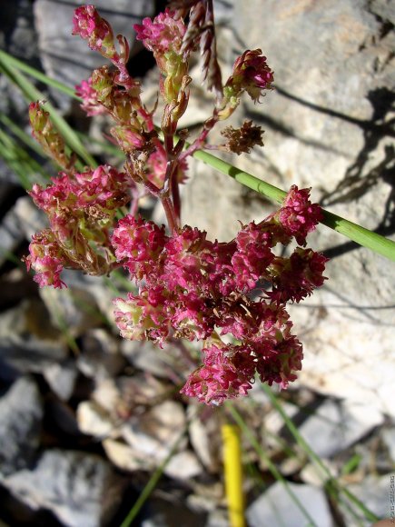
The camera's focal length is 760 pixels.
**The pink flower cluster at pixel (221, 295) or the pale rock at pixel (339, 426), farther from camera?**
It's the pale rock.

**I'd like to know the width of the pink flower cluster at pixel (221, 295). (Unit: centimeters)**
Approximately 5.0 centimeters.

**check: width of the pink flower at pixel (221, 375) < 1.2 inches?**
Yep.

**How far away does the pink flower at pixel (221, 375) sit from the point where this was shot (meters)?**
Maybe 0.198 meters.

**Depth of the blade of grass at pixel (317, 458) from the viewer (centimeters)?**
The depth is 25.8 centimeters.

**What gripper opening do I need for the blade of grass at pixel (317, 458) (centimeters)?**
It measures about 0.3 centimeters.

